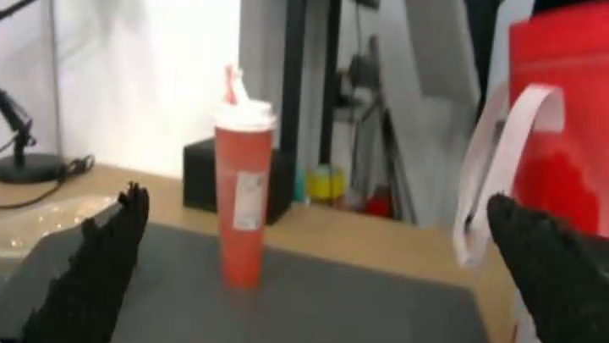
Question: Any idea how wide the red drink cup is?
(A) 3.0 centimetres
(B) 1.4 centimetres
(C) 0.6 centimetres
(D) 6.5 centimetres
Answer: D

